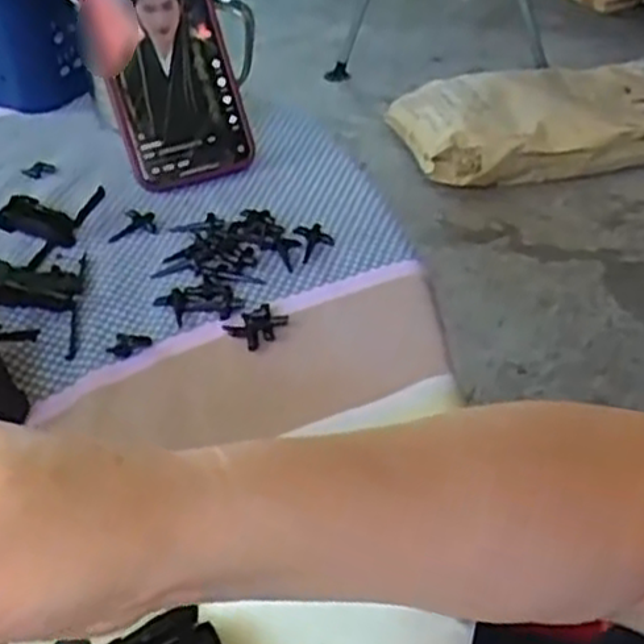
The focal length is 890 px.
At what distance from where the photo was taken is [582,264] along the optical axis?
1878 millimetres

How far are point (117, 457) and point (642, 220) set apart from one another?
204.3 centimetres

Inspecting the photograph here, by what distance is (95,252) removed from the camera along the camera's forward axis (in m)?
0.494

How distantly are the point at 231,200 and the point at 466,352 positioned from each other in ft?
3.897

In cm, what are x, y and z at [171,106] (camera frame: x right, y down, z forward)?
(-9.2, -13.3, 54.8)

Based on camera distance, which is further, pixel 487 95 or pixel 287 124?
pixel 487 95

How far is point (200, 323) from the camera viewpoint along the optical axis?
43.3cm

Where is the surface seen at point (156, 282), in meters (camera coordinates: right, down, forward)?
(-0.087, -0.021, 0.466)

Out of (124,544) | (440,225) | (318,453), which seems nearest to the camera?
(124,544)

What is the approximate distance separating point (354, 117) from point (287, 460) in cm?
234.1

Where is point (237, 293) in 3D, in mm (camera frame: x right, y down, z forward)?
(-43, -15, 455)

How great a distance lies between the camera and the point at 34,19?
61.6cm

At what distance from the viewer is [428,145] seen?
218.8 centimetres

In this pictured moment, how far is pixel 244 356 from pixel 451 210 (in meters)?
1.703

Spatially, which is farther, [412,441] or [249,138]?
[249,138]

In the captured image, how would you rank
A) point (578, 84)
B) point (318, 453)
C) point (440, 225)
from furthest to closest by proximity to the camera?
point (578, 84), point (440, 225), point (318, 453)

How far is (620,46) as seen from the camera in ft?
8.757

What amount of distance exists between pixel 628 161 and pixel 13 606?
7.211ft

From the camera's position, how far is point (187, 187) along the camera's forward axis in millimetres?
545

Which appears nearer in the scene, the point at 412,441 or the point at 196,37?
the point at 412,441

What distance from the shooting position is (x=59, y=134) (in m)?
0.611

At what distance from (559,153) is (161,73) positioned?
67.42 inches

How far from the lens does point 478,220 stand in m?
2.031
